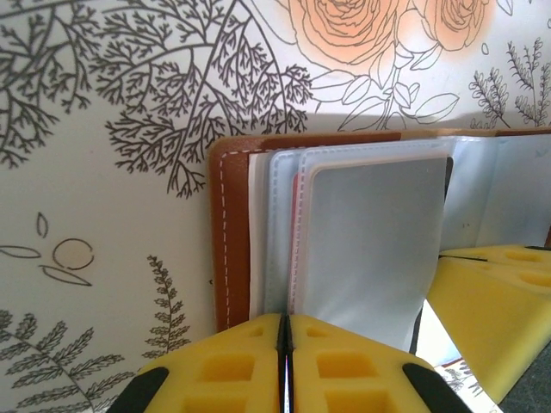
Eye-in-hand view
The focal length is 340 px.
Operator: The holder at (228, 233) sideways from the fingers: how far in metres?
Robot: 0.014 m left
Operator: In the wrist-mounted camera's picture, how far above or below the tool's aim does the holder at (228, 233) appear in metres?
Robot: 0.030 m up
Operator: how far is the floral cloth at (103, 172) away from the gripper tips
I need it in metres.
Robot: 0.061 m
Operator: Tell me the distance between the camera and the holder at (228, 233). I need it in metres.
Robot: 0.081 m
